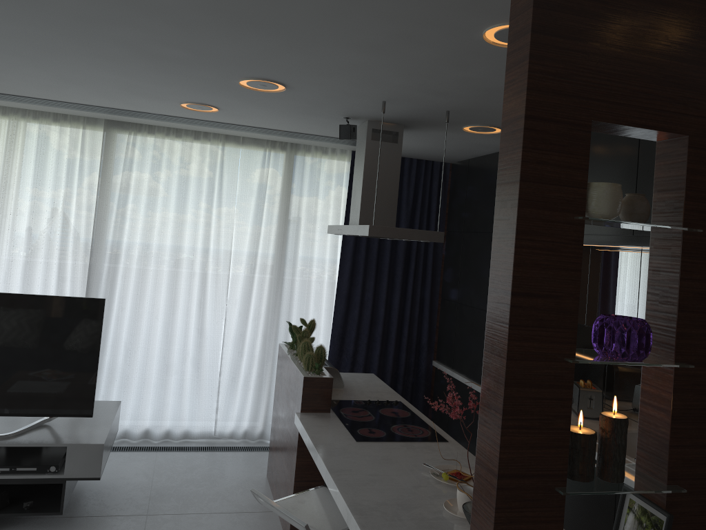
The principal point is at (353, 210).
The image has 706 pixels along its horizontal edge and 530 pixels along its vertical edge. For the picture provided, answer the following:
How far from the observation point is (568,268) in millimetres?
1402

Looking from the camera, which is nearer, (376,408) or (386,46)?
(386,46)

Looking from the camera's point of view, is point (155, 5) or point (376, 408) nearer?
point (155, 5)

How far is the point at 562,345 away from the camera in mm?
1393

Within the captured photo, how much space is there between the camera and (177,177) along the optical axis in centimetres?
508

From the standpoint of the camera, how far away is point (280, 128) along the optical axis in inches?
178

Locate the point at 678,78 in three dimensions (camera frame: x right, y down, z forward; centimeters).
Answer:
(80, -32, 149)

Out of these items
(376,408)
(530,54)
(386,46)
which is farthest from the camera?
(376,408)

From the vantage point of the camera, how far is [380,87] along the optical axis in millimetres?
3099

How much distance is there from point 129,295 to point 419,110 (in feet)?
9.57

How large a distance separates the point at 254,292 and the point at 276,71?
106 inches

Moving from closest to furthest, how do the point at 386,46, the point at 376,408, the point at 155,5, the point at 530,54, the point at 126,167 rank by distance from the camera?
the point at 530,54 < the point at 155,5 < the point at 386,46 < the point at 376,408 < the point at 126,167

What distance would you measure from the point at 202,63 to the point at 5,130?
2.74m

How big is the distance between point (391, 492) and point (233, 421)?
116 inches

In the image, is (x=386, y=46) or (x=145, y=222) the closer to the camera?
(x=386, y=46)

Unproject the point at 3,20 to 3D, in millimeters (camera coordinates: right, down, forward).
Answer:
(-1459, -793, 2540)

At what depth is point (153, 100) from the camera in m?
3.93

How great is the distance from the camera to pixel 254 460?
4.73 m

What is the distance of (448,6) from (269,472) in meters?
3.56

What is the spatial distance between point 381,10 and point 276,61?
0.85m

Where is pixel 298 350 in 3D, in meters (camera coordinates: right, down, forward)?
(-0.33, 0.85, 3.69)

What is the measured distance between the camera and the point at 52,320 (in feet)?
11.7

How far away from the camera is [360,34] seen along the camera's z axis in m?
2.32
